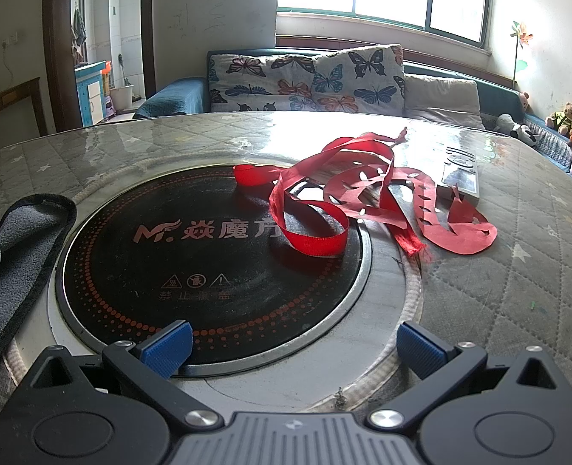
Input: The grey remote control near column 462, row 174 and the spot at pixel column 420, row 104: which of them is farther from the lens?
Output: The spot at pixel column 420, row 104
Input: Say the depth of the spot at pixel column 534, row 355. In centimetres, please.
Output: Approximately 6.3 cm
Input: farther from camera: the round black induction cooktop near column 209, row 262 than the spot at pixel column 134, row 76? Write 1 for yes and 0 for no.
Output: 0
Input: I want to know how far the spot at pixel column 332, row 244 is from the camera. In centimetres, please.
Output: Approximately 20.2 cm
